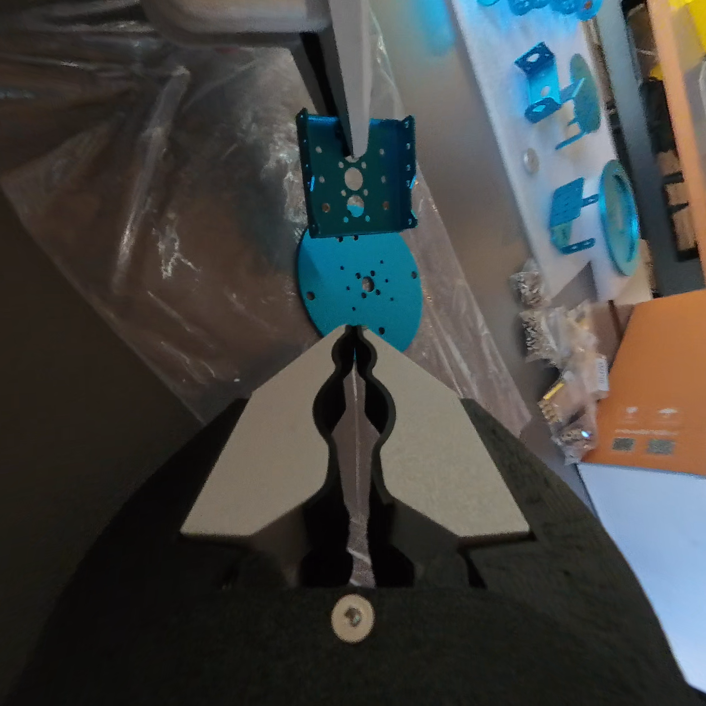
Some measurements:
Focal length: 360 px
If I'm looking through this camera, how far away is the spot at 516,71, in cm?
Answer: 30.8 cm
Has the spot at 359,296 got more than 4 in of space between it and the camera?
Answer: yes
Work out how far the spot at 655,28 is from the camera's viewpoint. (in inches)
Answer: 32.3 in
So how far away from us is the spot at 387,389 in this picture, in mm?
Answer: 98 mm
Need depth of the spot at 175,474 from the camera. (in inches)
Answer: 2.9 in
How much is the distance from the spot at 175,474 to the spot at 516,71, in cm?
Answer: 38.7 cm
